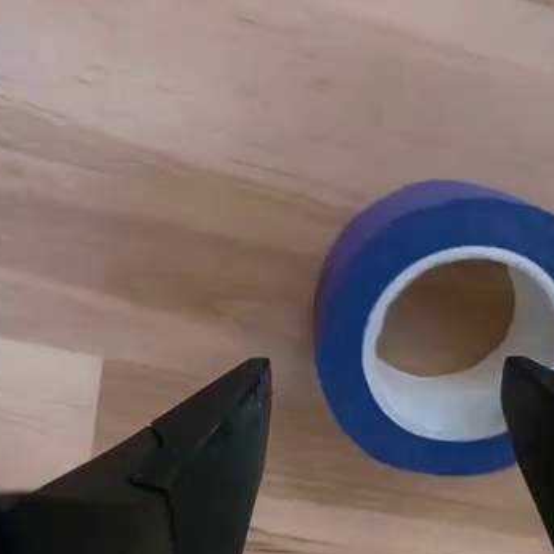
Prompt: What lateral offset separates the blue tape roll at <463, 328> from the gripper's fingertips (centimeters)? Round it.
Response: right: 2

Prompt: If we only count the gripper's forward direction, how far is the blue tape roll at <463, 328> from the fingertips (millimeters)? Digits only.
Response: 20

